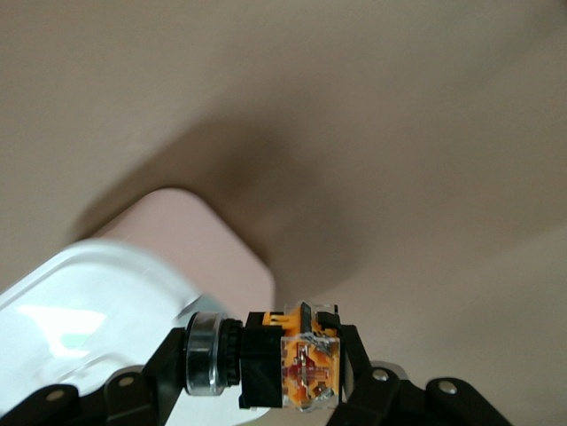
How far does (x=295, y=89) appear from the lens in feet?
1.002

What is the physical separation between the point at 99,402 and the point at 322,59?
10.99 inches

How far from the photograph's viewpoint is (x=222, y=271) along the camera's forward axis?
33.4 cm

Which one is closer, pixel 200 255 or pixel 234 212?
pixel 200 255

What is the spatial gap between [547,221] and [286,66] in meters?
0.310

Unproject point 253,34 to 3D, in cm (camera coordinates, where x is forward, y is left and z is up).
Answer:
(28.4, 2.6, 15.0)

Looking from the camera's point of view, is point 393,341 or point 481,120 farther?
point 393,341

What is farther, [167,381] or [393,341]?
[393,341]

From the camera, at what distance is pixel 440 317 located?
44.6 centimetres

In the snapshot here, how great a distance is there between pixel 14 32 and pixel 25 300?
23.3 centimetres

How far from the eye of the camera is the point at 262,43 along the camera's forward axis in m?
0.287

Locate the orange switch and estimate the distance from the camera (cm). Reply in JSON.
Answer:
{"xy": [297, 366], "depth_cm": 13.5}

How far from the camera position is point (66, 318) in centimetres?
26.9

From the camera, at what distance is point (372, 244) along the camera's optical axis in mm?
391

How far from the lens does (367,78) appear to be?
0.295 metres

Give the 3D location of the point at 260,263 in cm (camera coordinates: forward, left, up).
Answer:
(42.0, 3.1, -5.9)

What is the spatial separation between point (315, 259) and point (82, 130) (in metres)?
0.287

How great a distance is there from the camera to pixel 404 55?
28.3cm
